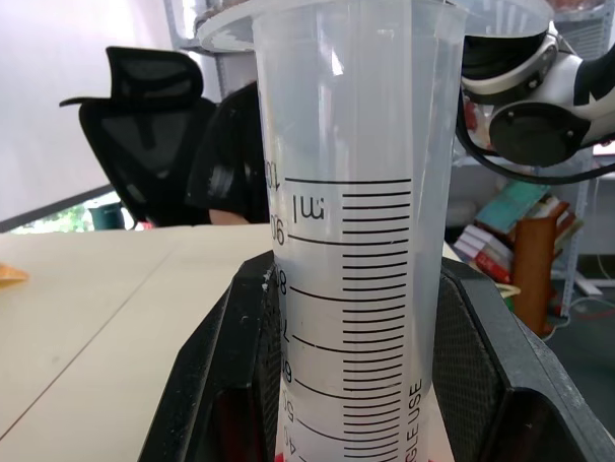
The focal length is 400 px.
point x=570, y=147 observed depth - 27.5 cm.
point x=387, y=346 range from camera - 7.7 cm.
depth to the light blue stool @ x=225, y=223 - No light blue stool in view.
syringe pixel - x=352, y=234
